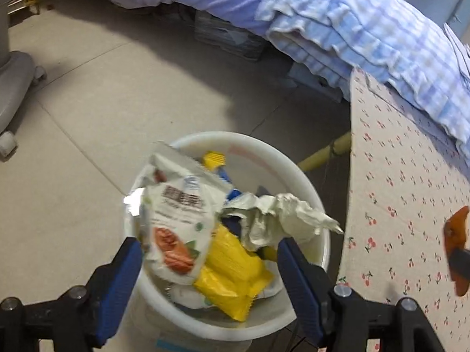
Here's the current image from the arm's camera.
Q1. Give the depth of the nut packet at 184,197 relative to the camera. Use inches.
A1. Approximately 7.8 inches.

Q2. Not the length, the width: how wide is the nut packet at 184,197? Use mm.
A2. Approximately 60 millimetres.

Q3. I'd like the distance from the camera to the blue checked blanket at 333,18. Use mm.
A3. Approximately 351 millimetres.

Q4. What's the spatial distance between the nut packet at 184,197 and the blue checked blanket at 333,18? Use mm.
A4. Approximately 430 millimetres.

